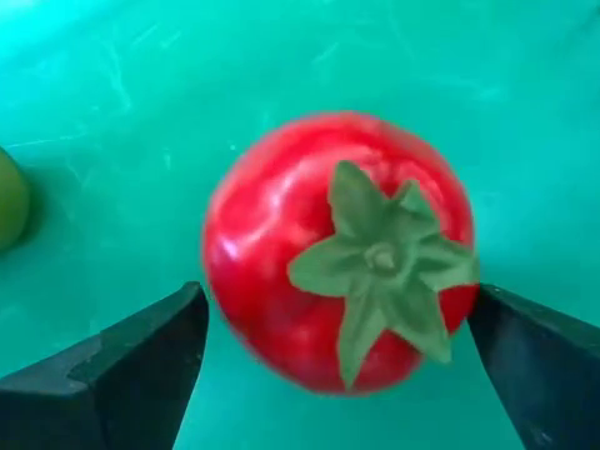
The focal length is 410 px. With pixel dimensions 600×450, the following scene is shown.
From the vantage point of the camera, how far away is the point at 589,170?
135 mm

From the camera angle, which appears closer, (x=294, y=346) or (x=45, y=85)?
(x=294, y=346)

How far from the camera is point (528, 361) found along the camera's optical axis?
0.268ft

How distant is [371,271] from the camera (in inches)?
3.06

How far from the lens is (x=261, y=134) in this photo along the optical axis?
0.147 m

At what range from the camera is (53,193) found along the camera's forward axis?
0.508 feet

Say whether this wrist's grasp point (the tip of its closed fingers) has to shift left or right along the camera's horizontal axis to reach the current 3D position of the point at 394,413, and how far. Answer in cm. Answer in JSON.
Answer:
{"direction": "right", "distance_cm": 2.2}

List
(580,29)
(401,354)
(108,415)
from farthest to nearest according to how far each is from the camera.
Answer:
(580,29) > (401,354) > (108,415)

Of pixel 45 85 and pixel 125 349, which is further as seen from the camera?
pixel 45 85

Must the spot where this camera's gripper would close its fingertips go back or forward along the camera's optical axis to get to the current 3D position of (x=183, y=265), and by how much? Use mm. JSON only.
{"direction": "forward", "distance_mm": 39}

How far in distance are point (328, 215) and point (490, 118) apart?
89 mm

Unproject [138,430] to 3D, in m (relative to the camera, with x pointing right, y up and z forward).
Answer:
(-0.028, -0.036, 0.071)

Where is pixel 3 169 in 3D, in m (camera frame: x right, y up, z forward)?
(-0.096, 0.018, 0.131)

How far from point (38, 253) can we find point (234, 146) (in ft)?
0.283

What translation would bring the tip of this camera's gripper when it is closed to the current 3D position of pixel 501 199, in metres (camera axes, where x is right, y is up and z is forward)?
(0.058, 0.029, 0.028)

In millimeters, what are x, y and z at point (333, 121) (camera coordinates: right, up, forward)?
(8, 24, 95)

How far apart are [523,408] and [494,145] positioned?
88 mm

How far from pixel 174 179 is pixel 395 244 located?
0.322ft

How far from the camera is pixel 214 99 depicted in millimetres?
149

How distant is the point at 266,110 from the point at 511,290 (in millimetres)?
106

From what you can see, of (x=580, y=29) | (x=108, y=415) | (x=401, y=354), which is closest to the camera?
(x=108, y=415)

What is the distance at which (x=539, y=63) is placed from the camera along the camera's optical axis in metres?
0.138

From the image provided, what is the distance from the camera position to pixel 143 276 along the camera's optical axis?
5.89 inches

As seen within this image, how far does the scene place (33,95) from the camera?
157 millimetres

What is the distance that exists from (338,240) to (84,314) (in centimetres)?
11.8

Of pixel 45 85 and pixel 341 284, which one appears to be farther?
pixel 45 85

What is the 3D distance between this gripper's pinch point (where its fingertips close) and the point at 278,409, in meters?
0.060
